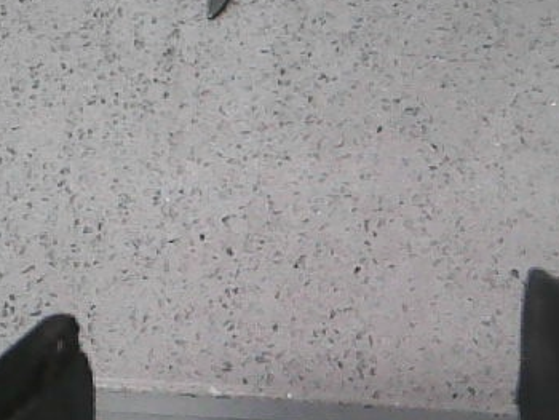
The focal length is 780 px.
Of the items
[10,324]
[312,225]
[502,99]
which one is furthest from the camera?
[502,99]

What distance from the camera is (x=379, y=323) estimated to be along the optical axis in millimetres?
250

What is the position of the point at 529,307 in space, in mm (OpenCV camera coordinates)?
(36, 14, 116)

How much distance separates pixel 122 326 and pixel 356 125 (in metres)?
0.105

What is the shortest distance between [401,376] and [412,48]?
0.122 meters

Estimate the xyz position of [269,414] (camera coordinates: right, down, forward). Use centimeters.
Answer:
(-0.3, 6.2, 24.5)

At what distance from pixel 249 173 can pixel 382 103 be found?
5.6cm

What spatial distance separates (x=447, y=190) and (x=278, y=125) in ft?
0.206

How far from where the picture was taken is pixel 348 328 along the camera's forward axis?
248 mm

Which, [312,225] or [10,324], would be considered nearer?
[10,324]

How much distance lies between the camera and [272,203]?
0.262 meters

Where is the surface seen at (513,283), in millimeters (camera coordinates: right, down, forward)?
(77, 24, 259)

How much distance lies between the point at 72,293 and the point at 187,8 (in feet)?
0.371

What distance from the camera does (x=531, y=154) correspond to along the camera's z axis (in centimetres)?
27.9

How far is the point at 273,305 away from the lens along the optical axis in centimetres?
24.9

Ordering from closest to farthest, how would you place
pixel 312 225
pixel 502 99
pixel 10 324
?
pixel 10 324 < pixel 312 225 < pixel 502 99

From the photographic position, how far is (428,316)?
252mm

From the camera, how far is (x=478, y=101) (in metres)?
0.286

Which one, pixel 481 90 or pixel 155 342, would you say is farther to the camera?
pixel 481 90

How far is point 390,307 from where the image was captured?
25.2cm

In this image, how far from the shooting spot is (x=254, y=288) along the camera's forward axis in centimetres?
25.0

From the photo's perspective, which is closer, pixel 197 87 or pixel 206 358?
pixel 206 358

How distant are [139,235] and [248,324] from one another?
0.045 metres
